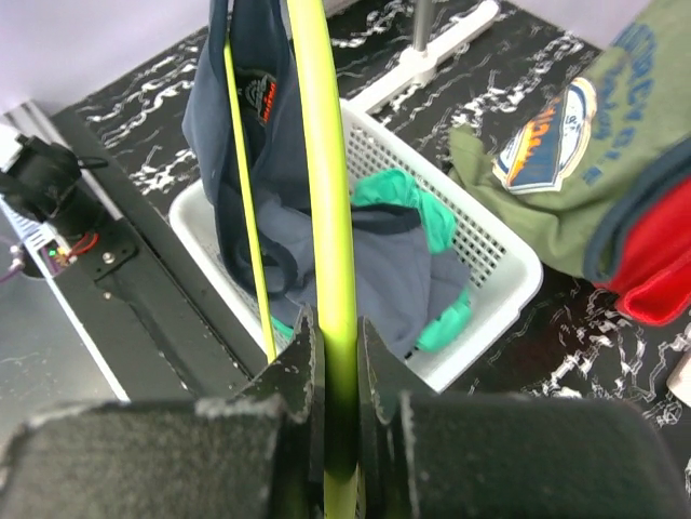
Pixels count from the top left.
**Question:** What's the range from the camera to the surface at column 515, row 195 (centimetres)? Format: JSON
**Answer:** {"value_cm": 49.0}

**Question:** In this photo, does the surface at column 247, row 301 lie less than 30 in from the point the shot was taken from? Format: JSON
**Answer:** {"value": true}

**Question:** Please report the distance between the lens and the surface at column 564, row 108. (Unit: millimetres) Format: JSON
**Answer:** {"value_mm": 495}

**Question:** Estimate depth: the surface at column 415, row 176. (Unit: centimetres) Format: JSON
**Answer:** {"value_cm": 49.4}

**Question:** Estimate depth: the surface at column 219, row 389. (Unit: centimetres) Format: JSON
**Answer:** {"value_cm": 49.0}

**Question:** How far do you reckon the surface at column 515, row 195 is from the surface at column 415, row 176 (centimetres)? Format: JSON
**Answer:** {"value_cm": 11.8}

